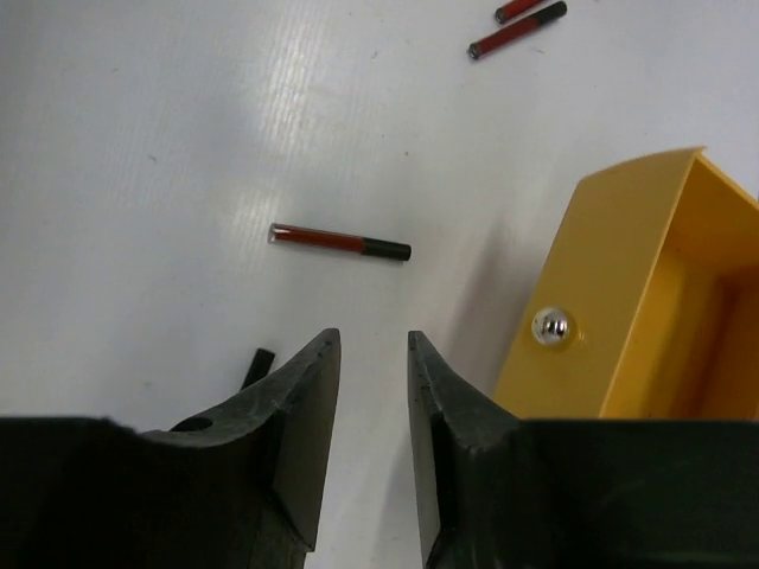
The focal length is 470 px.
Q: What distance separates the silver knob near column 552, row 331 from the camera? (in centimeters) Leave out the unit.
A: 24.0
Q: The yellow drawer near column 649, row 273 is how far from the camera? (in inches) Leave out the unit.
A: 8.6
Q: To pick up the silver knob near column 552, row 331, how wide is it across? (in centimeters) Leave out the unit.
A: 1.9
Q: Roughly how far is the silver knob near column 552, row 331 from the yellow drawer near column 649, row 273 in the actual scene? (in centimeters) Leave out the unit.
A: 5.3
